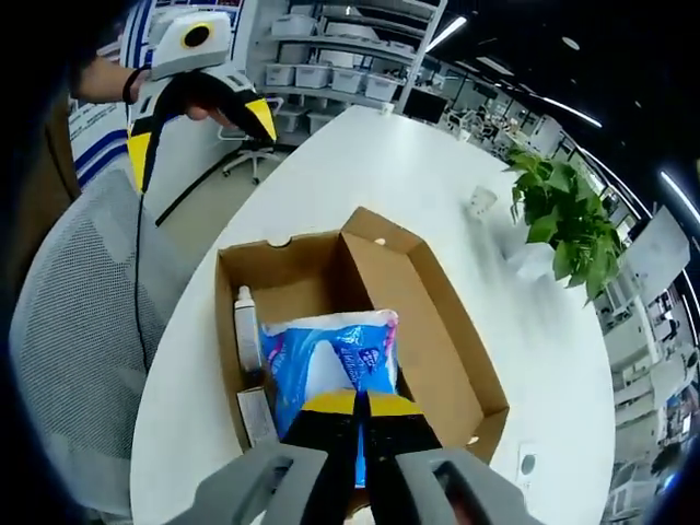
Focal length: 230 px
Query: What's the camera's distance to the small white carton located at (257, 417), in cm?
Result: 16.3 cm.
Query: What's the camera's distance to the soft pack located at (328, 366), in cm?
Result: 12.0 cm.
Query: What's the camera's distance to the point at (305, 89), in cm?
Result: 147.1 cm.
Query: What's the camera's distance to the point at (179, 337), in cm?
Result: 23.3 cm.
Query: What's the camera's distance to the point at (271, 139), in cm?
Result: 14.5 cm.
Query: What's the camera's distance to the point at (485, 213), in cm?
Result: 61.7 cm.
